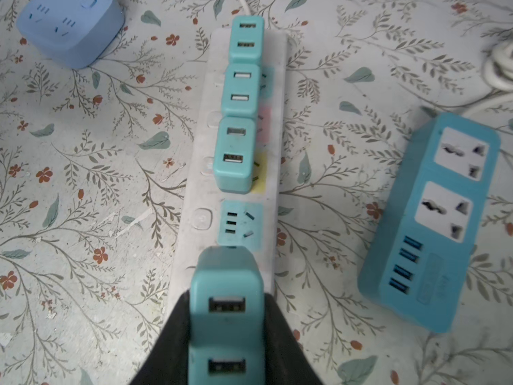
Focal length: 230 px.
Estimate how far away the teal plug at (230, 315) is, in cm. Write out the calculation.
Physical size ≈ 2.5 cm
Opposite edges: (189, 315), (264, 315)
Size in pixels = 264 − 189 = 75 px
Distance from the camera = focal length × physical size / size in pixels = 230 × 2.5 / 75 = 7.7 cm
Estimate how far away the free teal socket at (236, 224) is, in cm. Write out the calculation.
Physical size ≈ 3.3 cm
Opposite edges: (220, 223), (262, 227)
Size in pixels = √((262 − 220)² + (227 − 223)²) = 42 px
Distance from the camera = focal length × physical size / size in pixels = 230 × 3.3 / 42 = 18.1 cm
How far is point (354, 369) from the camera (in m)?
0.174
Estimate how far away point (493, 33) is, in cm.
24.5
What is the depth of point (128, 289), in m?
0.203
